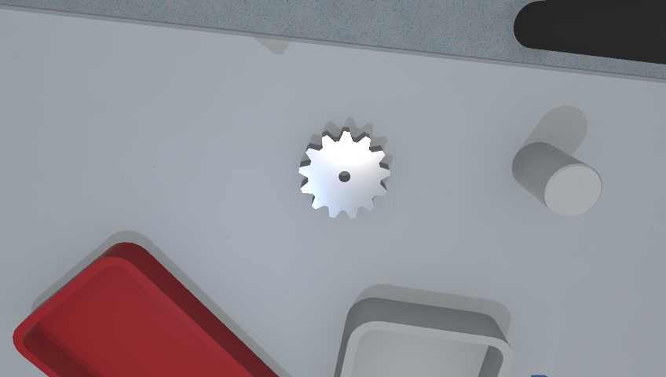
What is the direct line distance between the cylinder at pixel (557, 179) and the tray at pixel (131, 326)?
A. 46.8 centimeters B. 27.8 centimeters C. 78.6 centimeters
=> B. 27.8 centimeters
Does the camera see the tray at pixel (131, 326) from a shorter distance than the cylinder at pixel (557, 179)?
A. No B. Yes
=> A. No
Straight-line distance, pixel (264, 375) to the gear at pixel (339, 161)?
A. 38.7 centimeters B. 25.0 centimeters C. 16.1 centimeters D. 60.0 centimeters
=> C. 16.1 centimeters
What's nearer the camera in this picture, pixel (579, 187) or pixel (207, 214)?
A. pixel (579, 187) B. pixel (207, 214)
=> A. pixel (579, 187)
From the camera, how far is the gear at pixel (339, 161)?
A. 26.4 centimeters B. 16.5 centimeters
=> A. 26.4 centimeters
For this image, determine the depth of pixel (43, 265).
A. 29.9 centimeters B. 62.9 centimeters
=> A. 29.9 centimeters
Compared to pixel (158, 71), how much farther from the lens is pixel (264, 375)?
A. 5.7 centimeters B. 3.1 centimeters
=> A. 5.7 centimeters
